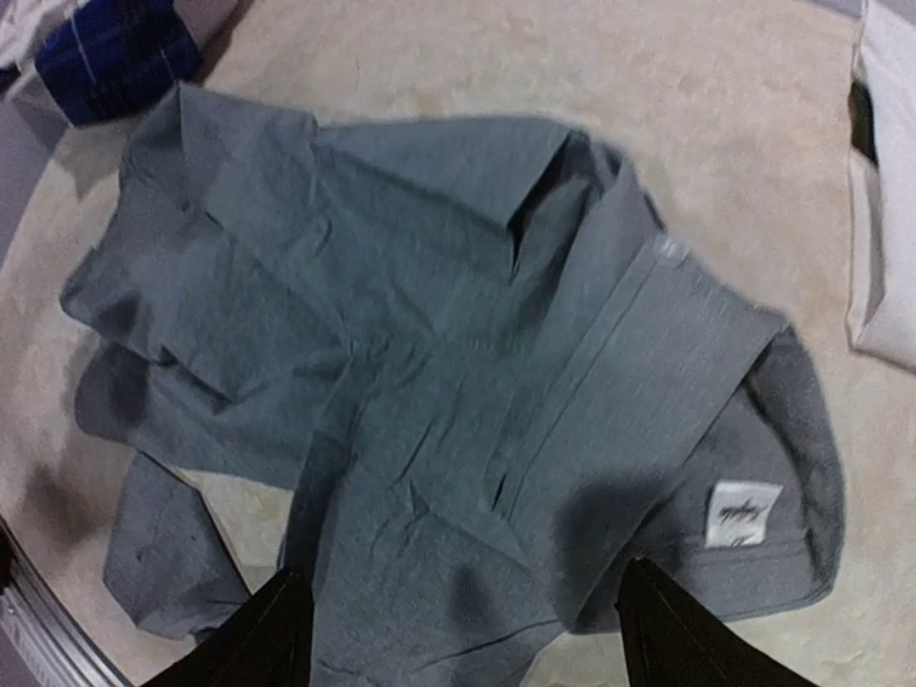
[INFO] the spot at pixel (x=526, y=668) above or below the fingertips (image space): below
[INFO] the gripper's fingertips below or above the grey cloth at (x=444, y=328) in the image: below
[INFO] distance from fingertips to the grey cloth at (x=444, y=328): 14.4 centimetres
